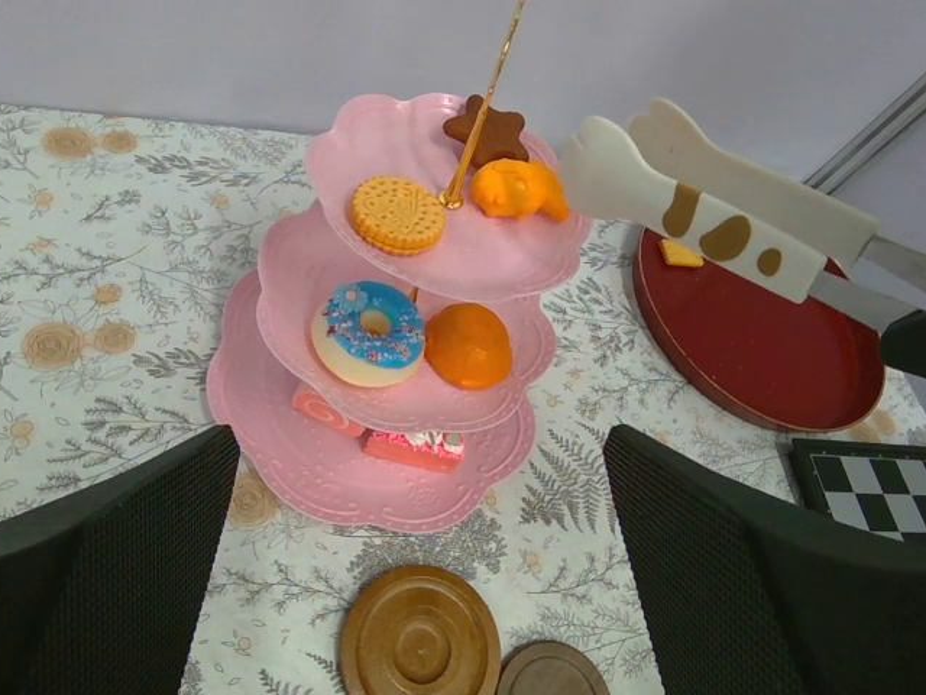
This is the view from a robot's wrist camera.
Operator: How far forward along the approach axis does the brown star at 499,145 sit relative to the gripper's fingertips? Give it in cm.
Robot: 23.6
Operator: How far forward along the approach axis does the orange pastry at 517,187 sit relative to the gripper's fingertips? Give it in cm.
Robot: 20.3
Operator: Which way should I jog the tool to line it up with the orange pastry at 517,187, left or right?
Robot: right
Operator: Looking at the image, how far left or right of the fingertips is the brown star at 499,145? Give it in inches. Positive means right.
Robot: +1.6
